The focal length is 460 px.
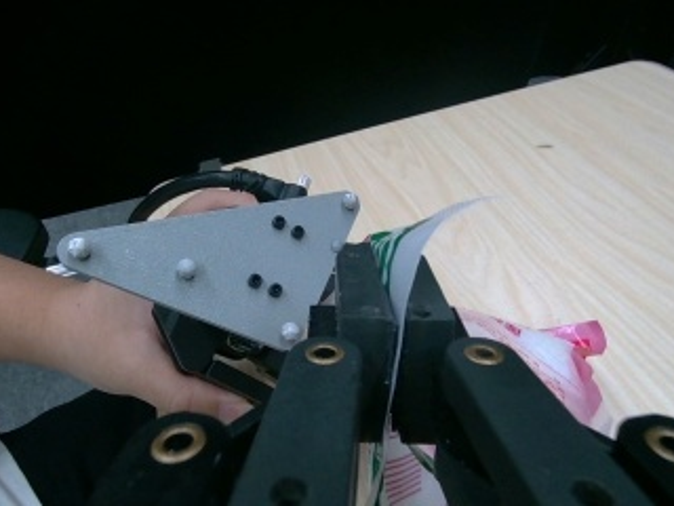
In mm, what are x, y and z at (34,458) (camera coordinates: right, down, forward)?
(-223, 151, 334)

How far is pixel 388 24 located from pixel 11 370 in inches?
47.73

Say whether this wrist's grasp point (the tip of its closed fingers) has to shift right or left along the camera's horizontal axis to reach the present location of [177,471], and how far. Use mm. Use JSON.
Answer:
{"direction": "left", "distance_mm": 27}

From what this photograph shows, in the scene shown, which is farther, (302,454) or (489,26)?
(489,26)

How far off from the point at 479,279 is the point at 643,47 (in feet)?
4.336

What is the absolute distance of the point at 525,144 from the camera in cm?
44.3

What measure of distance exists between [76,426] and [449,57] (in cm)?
126.2

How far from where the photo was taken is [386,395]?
0.264 ft

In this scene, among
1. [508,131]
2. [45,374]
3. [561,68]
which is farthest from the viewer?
[561,68]

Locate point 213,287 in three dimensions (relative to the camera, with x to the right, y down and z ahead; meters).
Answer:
(-0.034, 0.010, 0.128)

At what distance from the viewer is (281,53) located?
3.595ft

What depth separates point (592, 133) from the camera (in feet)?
1.464

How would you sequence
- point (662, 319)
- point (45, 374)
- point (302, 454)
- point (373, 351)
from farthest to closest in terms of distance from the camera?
1. point (45, 374)
2. point (662, 319)
3. point (373, 351)
4. point (302, 454)

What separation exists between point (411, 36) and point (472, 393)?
1.287 m

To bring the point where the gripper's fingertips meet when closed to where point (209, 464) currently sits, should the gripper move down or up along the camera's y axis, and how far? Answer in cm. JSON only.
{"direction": "down", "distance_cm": 1.8}

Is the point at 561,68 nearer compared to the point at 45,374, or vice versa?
the point at 45,374

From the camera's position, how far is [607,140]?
43.7cm

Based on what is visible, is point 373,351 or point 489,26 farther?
point 489,26

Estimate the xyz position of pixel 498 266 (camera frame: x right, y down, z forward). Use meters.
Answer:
(0.119, 0.010, 0.338)

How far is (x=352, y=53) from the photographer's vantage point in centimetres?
116.0

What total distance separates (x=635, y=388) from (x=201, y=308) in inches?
10.20

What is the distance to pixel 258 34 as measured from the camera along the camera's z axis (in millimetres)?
1049

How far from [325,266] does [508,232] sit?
0.257m

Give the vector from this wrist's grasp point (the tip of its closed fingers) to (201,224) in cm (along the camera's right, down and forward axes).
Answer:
(-4.7, -1.5, 1.9)

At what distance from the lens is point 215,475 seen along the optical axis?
0.054 m

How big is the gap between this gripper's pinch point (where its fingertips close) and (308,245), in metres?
0.039

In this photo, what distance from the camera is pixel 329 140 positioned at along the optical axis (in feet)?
1.569
